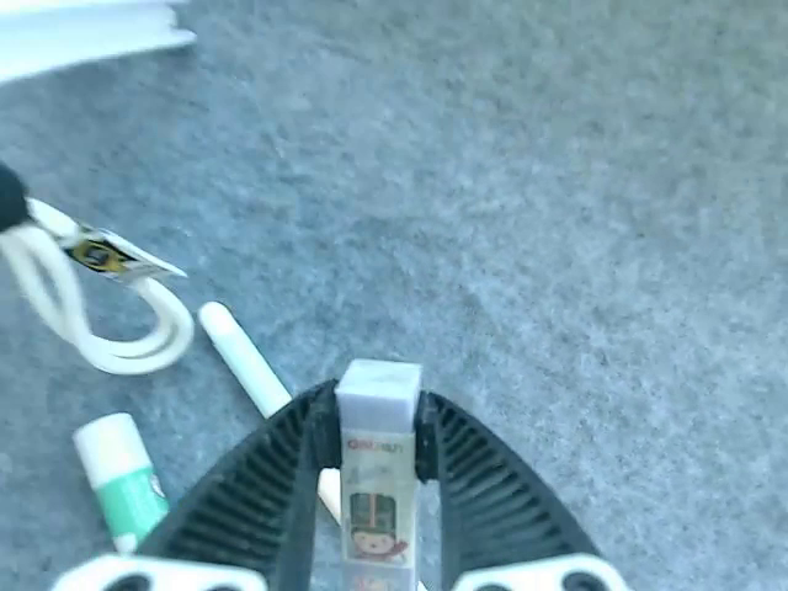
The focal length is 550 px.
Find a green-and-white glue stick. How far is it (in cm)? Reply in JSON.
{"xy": [117, 480], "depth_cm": 18.7}
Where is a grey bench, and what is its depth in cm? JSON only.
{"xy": [590, 222], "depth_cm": 22.7}
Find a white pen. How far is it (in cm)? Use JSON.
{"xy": [246, 363], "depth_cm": 20.5}
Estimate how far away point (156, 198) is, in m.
0.230
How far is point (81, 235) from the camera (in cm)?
16.5
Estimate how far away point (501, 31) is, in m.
0.250
